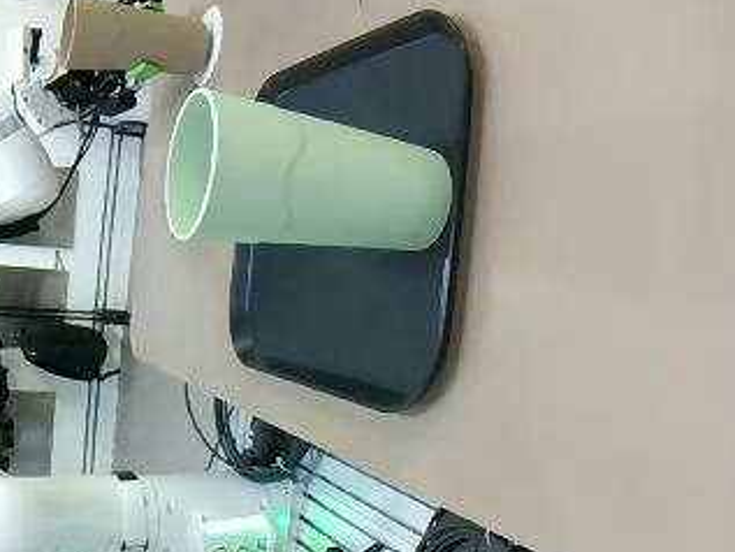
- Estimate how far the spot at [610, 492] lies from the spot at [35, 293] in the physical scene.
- About 4189 mm.
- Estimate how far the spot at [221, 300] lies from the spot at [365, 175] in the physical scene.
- About 397 mm.
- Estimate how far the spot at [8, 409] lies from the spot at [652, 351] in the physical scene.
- About 4231 mm.
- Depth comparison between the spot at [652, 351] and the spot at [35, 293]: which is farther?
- The spot at [35, 293].
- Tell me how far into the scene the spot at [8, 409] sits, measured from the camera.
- About 4052 mm.
